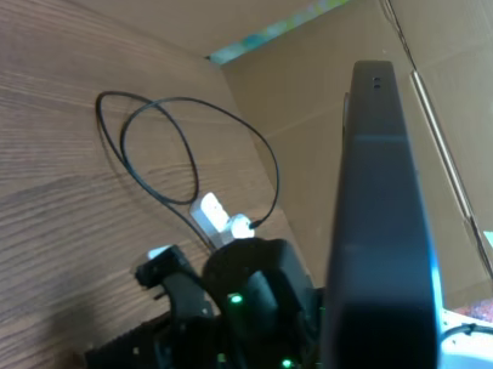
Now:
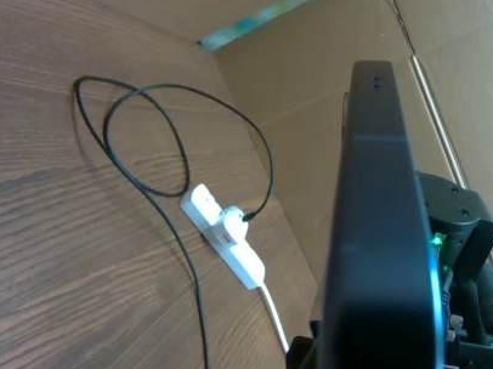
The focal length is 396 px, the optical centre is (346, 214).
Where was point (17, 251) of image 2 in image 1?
[43, 253]
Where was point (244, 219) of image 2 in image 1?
[251, 226]
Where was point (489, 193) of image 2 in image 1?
[488, 204]
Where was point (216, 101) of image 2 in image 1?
[224, 113]
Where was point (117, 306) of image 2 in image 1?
[131, 307]
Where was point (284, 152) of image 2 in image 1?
[289, 163]
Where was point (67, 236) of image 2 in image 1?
[87, 239]
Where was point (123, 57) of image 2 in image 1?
[138, 72]
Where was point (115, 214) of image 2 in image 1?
[131, 220]
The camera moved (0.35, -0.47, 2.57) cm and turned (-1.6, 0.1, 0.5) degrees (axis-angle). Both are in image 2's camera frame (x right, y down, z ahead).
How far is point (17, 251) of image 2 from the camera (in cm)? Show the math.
Same point in image 1: (43, 253)
Lens distortion: small
Without the rotation = (43, 253) rotated by (1.6, -0.1, -0.5) degrees = (43, 245)
Parallax in x = 43 − 17 = 26 px
Pixels from centre = 43 − 346 = -303 px
Depth = (focal length × move right − pixels from centre × move ahead) ÷ parallax = (396 × 0.35 − (-303) × 2.57) ÷ 26 = (138.6 − (-778.71)) ÷ 26 = 917.31 ÷ 26 = 35.3 cm
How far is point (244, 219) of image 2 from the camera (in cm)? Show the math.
Same point in image 1: (251, 226)
Lens distortion: small
Without the rotation = (251, 226) rotated by (1.6, -0.1, -0.5) degrees = (250, 216)
Parallax in x = 250 − 244 = 6 px, too small to triangulate
Estimated depth ≈ 66.0 cm
